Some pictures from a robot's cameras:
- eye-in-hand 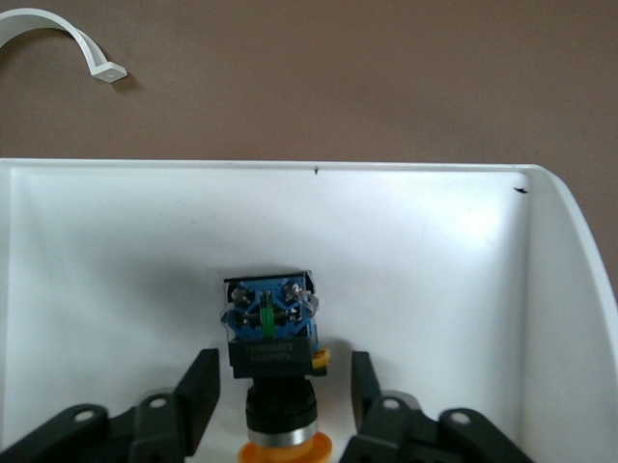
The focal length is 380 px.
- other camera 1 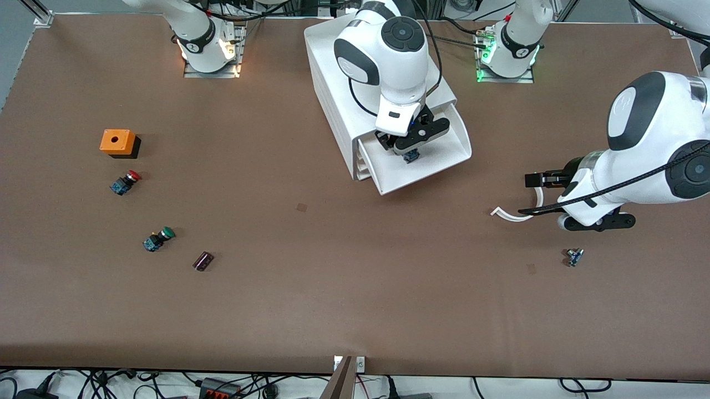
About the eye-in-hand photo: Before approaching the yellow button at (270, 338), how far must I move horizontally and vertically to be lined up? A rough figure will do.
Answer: 1 cm left, 2 cm up
